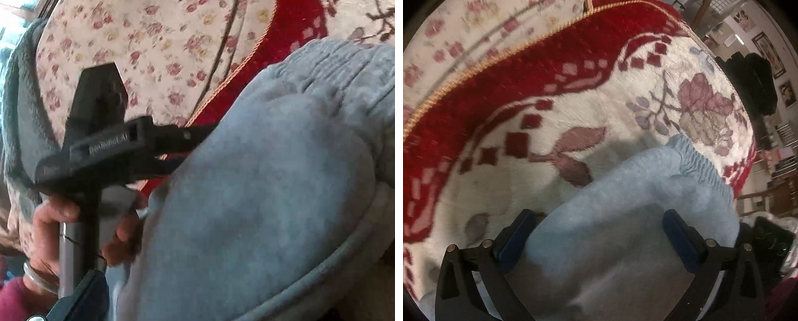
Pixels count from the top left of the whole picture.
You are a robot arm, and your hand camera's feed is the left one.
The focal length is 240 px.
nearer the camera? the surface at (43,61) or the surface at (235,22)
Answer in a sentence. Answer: From the camera's viewpoint, the closer of the surface at (43,61) and the surface at (235,22) is the surface at (235,22).
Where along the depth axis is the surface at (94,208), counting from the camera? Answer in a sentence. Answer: From where the picture was taken, the surface at (94,208) is about 18.4 cm away.
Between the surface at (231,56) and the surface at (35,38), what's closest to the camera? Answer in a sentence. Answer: Between the surface at (231,56) and the surface at (35,38), the one more in the foreground is the surface at (231,56).
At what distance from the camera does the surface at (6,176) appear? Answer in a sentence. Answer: From where the picture was taken, the surface at (6,176) is about 61.3 cm away.
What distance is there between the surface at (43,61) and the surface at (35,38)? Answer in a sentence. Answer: The Euclidean distance from the surface at (43,61) to the surface at (35,38) measures 11.6 cm.
